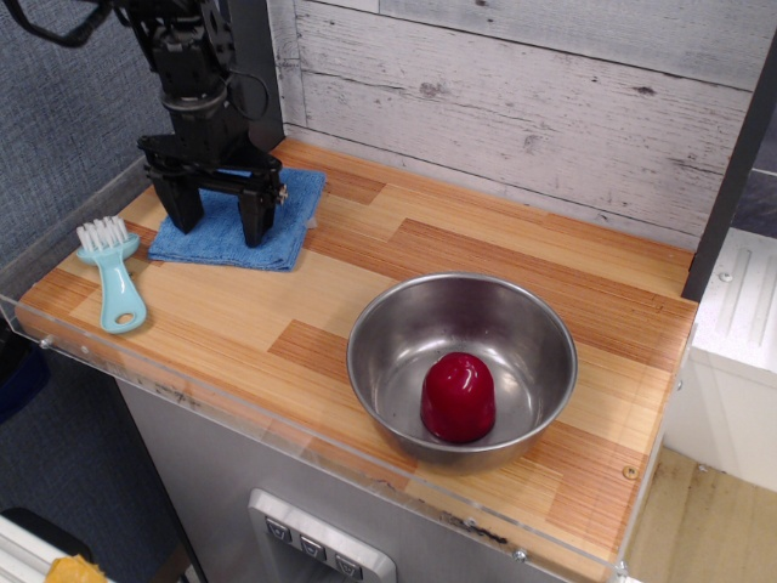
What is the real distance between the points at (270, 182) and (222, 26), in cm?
9.9
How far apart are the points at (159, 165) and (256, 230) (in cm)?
7.7
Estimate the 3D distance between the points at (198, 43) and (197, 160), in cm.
8.0
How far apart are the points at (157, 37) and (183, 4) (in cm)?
6.3
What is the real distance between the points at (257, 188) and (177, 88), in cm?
7.9
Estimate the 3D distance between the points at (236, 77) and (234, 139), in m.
0.040
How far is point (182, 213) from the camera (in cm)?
51.7
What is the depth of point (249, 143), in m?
0.486
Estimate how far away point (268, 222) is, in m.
0.522
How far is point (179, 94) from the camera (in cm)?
43.7
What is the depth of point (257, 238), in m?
0.505
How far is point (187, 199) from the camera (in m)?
0.520
